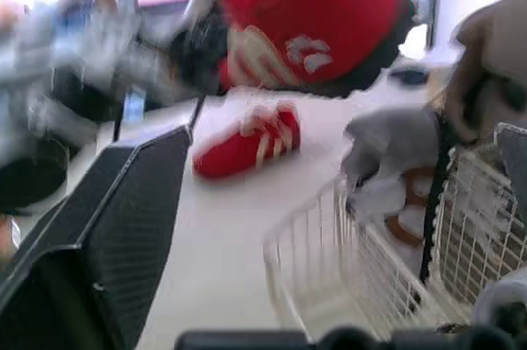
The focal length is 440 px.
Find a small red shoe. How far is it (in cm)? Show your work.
Location: (270, 136)
Opposite edges: (194, 171), (298, 119)
Size in pixels = sqrt((298 - 194)^2 + (171 - 119)^2) = 116 px
Actual size ≈ 16.2 cm
Distance = focal length * actual size / size in pixels = 440 * 16.2 / 116 = 61.4 cm
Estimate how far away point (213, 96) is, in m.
0.315
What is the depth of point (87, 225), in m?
0.060
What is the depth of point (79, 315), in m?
0.062
